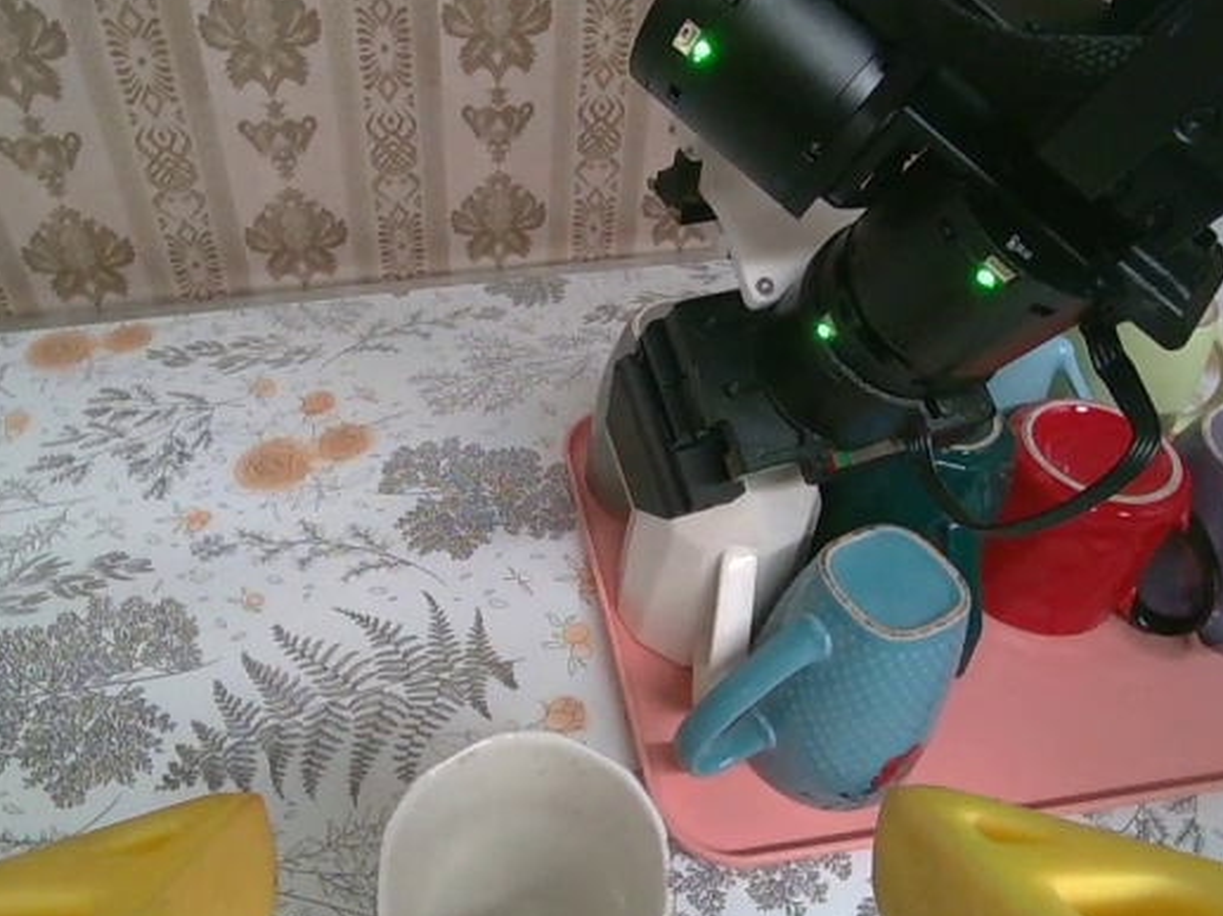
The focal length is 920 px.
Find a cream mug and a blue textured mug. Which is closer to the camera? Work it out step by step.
Cream mug: pixel (412, 872), depth ≈ 26.5 cm
Blue textured mug: pixel (845, 659), depth ≈ 32.8 cm
Depths: 26.5 < 32.8
Closer: cream mug
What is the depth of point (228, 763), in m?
0.387
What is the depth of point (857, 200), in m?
0.238
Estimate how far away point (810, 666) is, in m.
0.340
